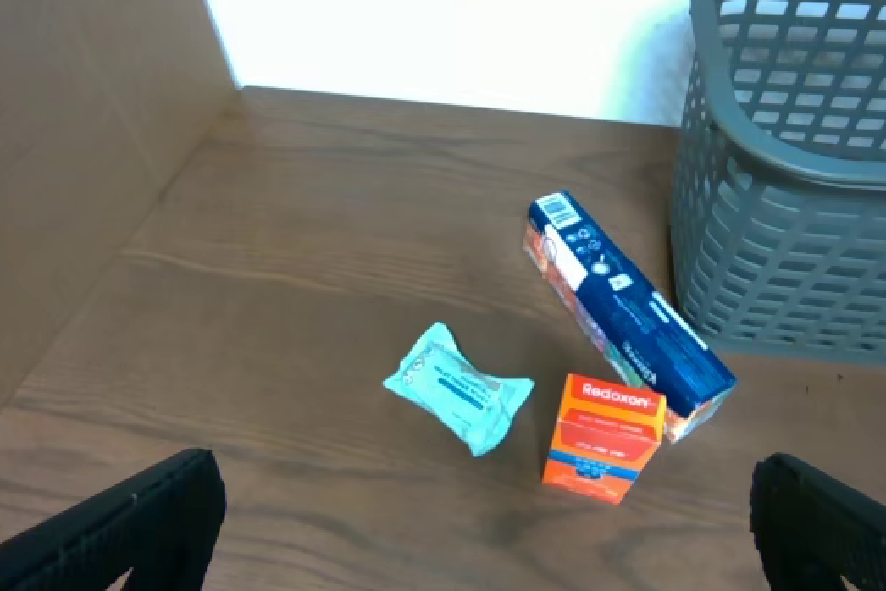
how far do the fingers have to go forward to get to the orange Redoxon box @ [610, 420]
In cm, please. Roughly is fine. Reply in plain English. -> About 22 centimetres along the axis.
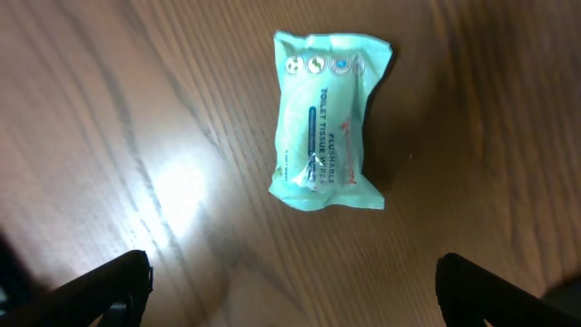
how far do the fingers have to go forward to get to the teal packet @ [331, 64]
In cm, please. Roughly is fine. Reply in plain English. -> About 12 centimetres along the axis.
